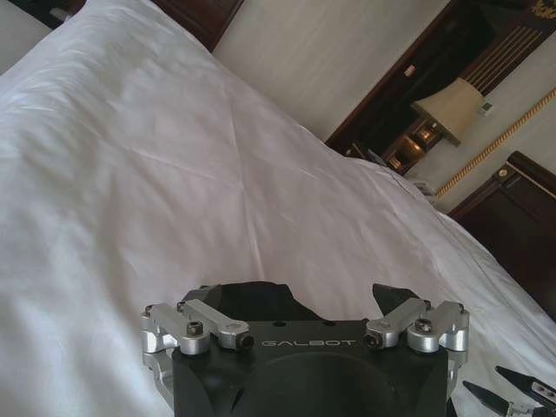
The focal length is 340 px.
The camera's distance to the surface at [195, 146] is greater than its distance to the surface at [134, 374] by 12.6 inches.
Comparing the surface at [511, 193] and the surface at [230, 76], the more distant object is the surface at [511, 193].
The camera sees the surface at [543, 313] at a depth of 59.4 inches.
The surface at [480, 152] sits 89.7 inches from the camera.
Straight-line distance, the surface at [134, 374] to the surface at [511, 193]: 90.0 inches.
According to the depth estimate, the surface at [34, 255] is 10.0 inches from the camera.
